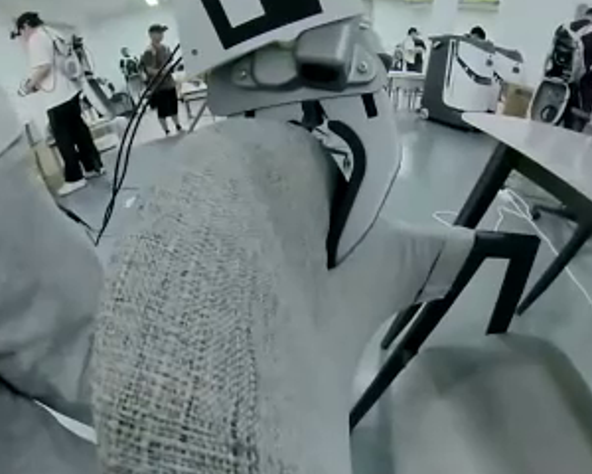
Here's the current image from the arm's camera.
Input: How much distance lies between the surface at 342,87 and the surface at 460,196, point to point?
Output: 215.0 cm
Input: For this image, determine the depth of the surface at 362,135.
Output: 17.8 cm
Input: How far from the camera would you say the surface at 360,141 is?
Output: 18.0 cm
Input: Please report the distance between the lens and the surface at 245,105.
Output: 18.3 cm
